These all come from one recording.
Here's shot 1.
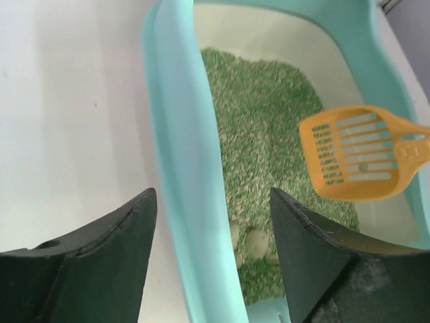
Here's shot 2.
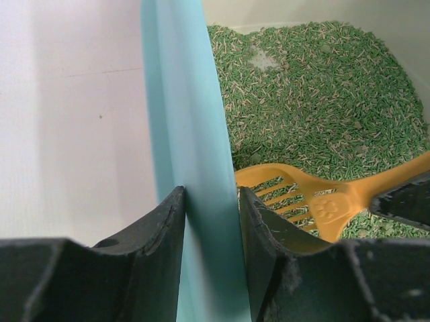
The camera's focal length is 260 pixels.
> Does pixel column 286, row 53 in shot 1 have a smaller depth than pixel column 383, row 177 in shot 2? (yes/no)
No.
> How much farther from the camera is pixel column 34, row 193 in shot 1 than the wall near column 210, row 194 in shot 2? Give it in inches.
6.8 inches.
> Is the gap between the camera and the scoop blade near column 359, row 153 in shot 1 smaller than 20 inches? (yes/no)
Yes.
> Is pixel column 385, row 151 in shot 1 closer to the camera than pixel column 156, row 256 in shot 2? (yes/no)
No.
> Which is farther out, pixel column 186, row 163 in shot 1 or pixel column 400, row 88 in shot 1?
Pixel column 400, row 88 in shot 1.
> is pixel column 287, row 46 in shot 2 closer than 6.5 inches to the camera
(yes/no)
No.
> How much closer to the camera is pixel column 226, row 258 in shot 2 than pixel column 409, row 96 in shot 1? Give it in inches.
8.0 inches.
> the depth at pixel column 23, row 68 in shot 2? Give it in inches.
11.2 inches.
